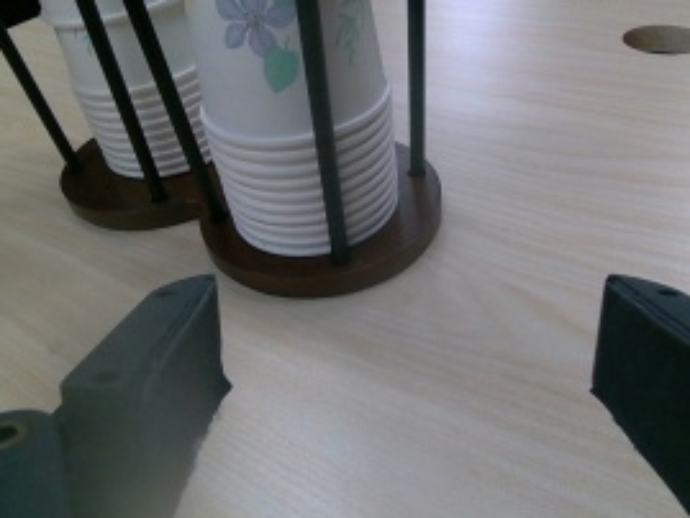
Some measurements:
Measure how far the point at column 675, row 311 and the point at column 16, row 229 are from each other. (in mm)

around 293 mm

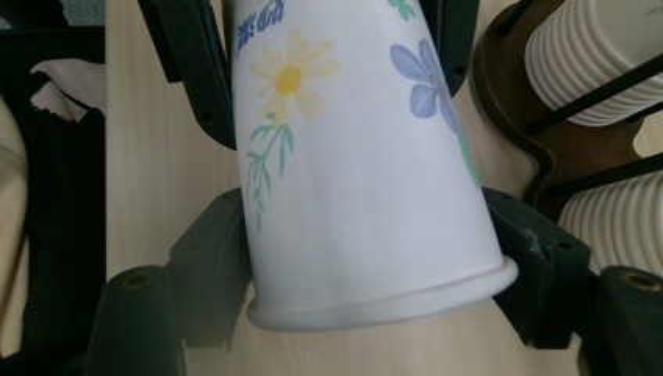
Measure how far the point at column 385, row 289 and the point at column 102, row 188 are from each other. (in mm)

around 254 mm

